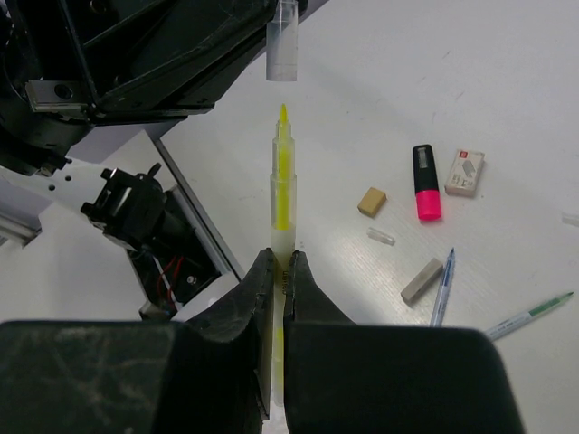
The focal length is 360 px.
What's the depth of the spot at pixel <130, 234> in this frame? (in mm) Tell me briefly. Answer: In camera coordinates, the spot at pixel <130, 234> has a depth of 419 mm.
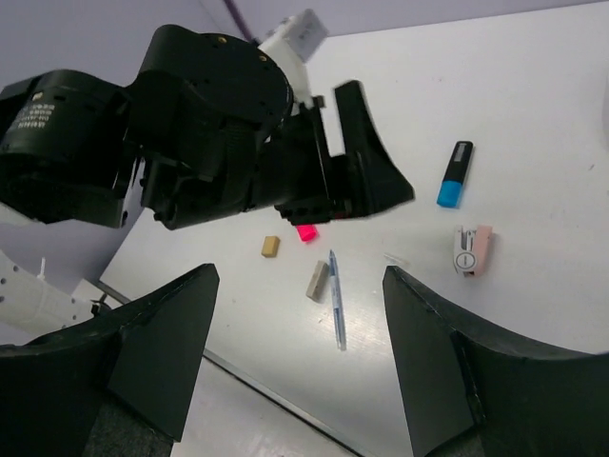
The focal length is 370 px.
What's the depth of the spot at pixel <126, 128> in this frame? (in mm) Tell me briefly. Answer: In camera coordinates, the spot at pixel <126, 128> has a depth of 197 mm.
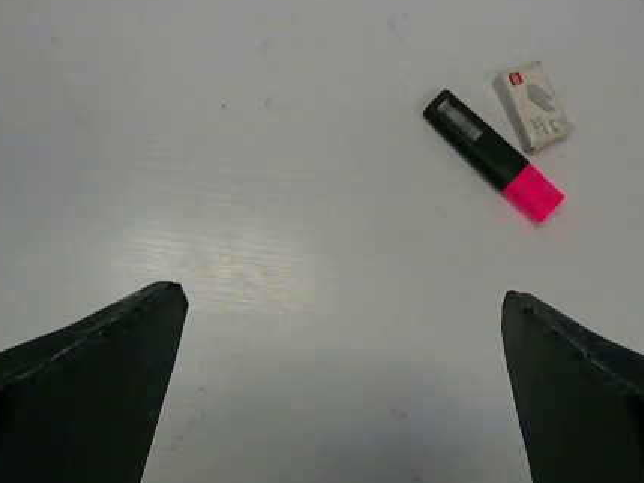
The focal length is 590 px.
What's the depth of the spot at pixel <379, 251> in this frame? (in mm) Tell me briefly. Answer: In camera coordinates, the spot at pixel <379, 251> has a depth of 368 mm.
